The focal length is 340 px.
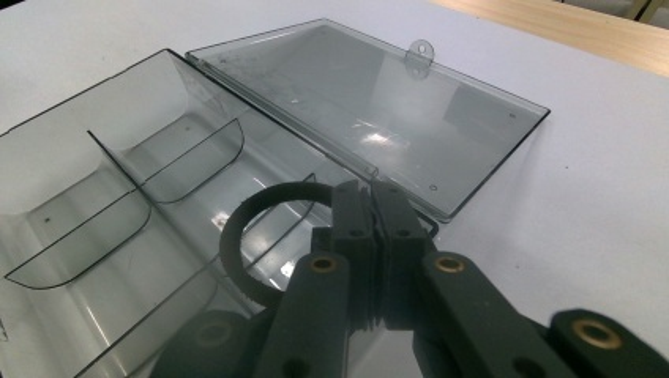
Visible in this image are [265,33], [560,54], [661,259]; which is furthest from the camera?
[265,33]

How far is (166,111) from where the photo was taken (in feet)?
0.698

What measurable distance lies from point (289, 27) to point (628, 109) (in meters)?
0.240

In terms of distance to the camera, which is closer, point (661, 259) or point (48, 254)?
point (661, 259)

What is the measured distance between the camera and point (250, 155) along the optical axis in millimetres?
196

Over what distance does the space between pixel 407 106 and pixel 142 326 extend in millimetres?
179

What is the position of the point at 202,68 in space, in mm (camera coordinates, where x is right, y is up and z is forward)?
(-69, 63, 180)

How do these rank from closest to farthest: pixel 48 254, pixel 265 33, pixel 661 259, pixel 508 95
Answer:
pixel 661 259
pixel 48 254
pixel 508 95
pixel 265 33

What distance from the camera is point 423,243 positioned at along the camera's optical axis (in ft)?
0.244

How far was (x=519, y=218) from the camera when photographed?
16.3cm

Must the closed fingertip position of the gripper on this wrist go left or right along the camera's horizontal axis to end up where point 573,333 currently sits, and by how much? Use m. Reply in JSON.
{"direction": "right", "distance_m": 0.028}

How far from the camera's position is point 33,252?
0.171 metres

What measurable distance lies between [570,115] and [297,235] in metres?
0.172

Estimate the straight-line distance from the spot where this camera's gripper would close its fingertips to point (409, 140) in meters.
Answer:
0.093

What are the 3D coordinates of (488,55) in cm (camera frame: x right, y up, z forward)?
(10.8, 9.3, 23.8)

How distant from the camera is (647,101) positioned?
201 mm

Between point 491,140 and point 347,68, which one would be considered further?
point 347,68

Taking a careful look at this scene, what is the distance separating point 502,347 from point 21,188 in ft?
0.741

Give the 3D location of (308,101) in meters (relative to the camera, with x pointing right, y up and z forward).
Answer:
(-0.016, 0.056, 0.220)

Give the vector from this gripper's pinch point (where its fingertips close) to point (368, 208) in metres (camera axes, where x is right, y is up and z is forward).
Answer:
(0.000, 0.001, -0.022)

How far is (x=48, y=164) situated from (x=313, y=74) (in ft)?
0.532

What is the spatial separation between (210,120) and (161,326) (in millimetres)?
127

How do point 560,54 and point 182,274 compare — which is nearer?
point 182,274

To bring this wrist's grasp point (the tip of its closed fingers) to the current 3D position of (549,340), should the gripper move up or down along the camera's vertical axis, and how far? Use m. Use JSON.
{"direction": "down", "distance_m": 0.018}

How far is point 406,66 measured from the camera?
234 mm

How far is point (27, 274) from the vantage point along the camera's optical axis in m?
0.164

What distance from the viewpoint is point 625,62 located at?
0.828 ft
